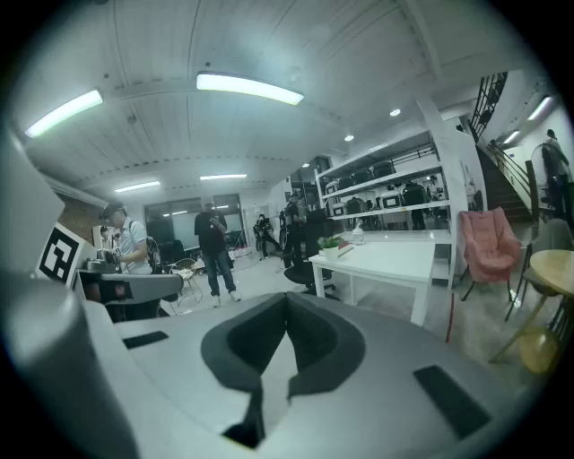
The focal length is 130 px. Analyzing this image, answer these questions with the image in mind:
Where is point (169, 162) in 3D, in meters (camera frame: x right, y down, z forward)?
(-2.586, -1.441, 2.272)

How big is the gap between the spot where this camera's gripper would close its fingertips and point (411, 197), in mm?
2006

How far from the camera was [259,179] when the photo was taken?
4.929 metres

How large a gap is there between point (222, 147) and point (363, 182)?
8.993ft

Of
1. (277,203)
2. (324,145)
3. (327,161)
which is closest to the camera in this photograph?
(324,145)

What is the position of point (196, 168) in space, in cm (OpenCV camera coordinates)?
(-228.4, -150.8, 295.1)

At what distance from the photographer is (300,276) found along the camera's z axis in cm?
145.0

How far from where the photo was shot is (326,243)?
88.3cm

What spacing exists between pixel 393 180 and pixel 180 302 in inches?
157.81

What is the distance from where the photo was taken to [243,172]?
396.2 cm

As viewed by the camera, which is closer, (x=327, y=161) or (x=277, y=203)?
(x=277, y=203)

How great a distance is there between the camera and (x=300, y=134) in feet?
8.280

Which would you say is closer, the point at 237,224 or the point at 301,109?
the point at 301,109

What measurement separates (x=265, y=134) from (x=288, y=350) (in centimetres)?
327.9

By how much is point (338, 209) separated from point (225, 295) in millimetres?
2566

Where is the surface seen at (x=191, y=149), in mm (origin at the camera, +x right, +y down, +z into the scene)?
(-1883, -1566, 2155)

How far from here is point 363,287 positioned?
1624mm

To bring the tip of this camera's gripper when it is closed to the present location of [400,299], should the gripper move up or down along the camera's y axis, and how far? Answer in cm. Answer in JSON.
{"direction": "down", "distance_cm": 74.6}

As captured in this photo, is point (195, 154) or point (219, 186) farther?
point (219, 186)

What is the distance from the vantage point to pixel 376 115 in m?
1.685

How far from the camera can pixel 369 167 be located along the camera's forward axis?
2.117m

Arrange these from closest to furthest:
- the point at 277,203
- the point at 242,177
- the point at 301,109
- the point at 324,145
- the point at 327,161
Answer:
the point at 301,109 < the point at 324,145 < the point at 242,177 < the point at 277,203 < the point at 327,161

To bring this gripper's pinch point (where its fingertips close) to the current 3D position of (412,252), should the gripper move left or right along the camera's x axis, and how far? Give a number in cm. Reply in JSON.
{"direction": "right", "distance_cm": 81.3}

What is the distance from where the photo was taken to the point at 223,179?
4144mm

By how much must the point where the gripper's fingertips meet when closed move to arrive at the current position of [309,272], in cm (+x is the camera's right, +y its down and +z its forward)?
(27.5, 45.9, 137.3)

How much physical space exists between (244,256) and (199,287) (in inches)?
79.16

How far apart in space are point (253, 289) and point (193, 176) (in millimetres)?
3404
